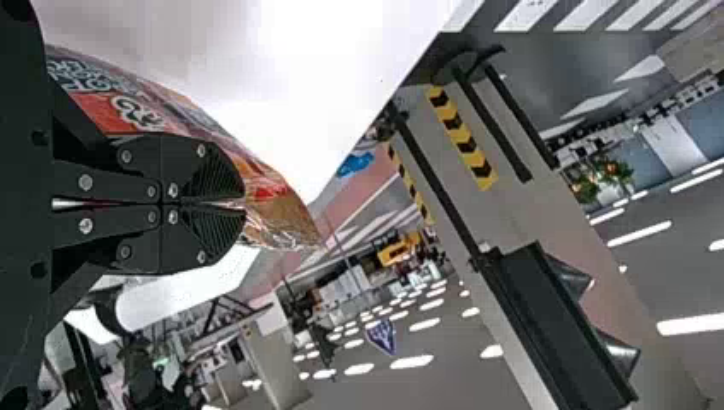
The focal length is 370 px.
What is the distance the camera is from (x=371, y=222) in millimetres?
6734

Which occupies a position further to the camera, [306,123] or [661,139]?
[661,139]

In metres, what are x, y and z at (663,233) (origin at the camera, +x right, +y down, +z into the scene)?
(5.298, 0.527, 6.450)

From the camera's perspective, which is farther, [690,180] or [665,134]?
[665,134]

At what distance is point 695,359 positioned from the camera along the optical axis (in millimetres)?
2821

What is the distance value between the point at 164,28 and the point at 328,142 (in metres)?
0.38

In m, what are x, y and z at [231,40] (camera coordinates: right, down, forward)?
(-0.122, -0.152, 0.343)

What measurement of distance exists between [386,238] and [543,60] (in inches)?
285.62

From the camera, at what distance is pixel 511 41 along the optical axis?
247.1 cm

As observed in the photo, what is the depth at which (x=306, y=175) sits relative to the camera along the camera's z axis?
2.505ft

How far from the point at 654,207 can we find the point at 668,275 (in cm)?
508.5

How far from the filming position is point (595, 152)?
8896 millimetres

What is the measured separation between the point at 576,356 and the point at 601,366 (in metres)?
0.09

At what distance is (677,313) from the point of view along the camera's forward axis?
3.68 m

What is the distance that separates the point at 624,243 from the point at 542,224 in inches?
232.71

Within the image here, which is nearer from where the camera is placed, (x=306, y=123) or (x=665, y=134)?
(x=306, y=123)

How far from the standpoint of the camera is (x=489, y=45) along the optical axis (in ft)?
7.86

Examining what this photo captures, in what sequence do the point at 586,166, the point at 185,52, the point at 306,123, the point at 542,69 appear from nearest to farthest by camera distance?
the point at 185,52 < the point at 306,123 < the point at 542,69 < the point at 586,166

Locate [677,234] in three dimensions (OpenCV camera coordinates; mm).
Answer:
(5165, 519, 6016)

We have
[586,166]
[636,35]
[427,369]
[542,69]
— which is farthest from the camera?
[586,166]

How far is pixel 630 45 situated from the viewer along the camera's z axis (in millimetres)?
3984

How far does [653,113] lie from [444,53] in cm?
1173.6

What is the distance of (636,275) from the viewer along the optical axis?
5.15m
